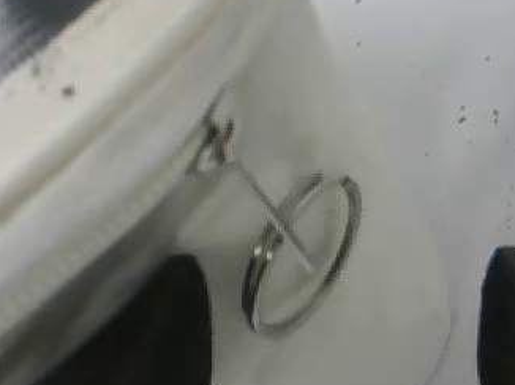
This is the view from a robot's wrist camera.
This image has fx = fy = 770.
**Question:** Say whether the arm needs to shift left or right to align with the zipper at (217, 145). Reply in plain English.
**Answer:** For the zipper at (217, 145), it's left.

**Question:** Going by the picture from the wrist, should the gripper shift up or shift down to point at the zipper at (217, 145)? Reply in plain English.
**Answer:** Up, in the camera frame.

